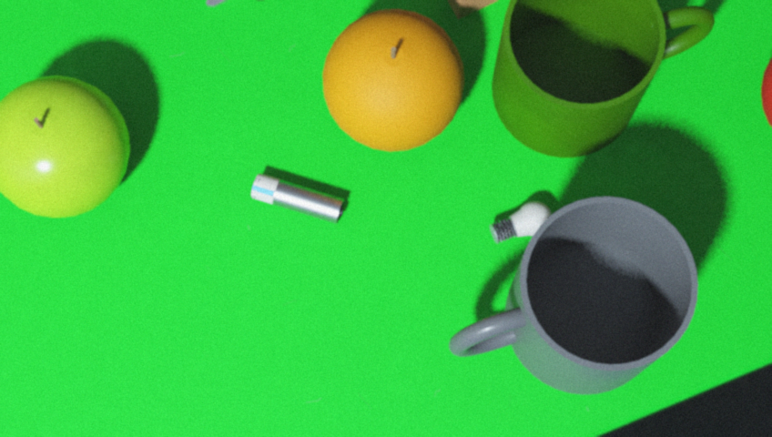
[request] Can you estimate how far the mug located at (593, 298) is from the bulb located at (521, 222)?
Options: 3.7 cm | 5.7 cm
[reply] 5.7 cm
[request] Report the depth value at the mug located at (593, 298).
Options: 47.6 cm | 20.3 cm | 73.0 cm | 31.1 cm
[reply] 73.0 cm
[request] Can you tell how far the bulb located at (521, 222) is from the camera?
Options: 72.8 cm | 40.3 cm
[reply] 72.8 cm
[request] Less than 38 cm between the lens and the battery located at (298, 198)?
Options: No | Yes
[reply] No
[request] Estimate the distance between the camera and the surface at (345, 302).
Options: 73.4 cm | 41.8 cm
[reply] 73.4 cm
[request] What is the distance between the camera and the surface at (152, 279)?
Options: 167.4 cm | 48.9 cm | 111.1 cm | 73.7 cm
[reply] 73.7 cm
